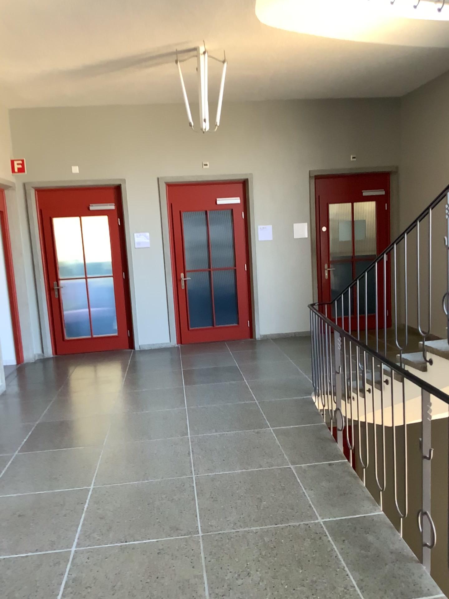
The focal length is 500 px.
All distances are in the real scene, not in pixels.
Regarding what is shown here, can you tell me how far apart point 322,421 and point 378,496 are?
1.31m

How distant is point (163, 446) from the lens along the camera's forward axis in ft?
12.7

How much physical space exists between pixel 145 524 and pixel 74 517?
0.45m

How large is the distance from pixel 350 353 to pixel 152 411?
198 cm

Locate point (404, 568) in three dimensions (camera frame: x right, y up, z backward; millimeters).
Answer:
(868, -1320, -2379)

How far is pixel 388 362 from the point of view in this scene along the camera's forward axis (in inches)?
120

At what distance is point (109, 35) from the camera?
4.38m

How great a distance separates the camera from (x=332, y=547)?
101 inches

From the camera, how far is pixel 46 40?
439cm

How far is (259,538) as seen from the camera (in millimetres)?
2662

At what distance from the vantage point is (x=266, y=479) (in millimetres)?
3287

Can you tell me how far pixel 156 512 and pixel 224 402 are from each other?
6.32ft

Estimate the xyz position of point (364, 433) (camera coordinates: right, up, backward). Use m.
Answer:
(0.89, -0.88, -3.13)

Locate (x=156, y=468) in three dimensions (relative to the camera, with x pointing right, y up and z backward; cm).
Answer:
(-47, -124, -352)

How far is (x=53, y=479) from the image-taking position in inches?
135

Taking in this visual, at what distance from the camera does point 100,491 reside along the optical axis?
10.6 feet
